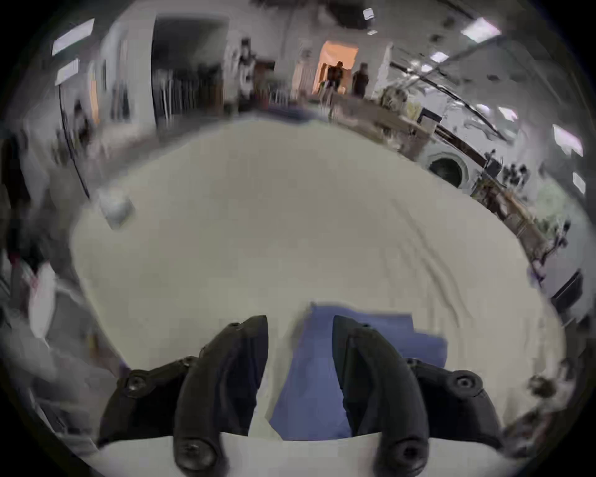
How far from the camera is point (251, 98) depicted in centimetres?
265.1

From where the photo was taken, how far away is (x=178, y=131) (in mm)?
2332

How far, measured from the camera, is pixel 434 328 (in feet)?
0.736

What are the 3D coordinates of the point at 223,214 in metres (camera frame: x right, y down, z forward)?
(-0.145, -0.048, 0.320)

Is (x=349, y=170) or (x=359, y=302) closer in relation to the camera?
(x=359, y=302)

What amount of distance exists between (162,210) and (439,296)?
0.596 meters

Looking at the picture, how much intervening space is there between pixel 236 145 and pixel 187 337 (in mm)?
545

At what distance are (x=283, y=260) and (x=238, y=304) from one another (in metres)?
0.099

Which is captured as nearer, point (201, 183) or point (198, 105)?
point (201, 183)

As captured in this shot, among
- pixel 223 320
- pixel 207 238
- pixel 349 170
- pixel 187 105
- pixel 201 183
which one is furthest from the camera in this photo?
pixel 187 105

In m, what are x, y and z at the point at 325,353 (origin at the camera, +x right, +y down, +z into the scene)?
(0.036, 0.151, 0.202)

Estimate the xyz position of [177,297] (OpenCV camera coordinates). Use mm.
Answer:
(-178, 86, 213)

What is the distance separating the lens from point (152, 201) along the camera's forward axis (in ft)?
1.032

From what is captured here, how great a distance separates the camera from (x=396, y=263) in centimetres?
30.2

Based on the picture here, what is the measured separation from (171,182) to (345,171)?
0.478 m

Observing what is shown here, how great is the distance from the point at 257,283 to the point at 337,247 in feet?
0.502

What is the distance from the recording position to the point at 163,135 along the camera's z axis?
2.232 m

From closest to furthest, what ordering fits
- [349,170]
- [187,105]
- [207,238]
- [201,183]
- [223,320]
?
[223,320] → [207,238] → [201,183] → [349,170] → [187,105]

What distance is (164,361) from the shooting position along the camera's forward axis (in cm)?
15.1

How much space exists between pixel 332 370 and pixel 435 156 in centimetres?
164.8

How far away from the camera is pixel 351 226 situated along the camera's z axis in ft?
1.134

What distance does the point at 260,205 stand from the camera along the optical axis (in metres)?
0.347

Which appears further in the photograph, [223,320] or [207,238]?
[207,238]
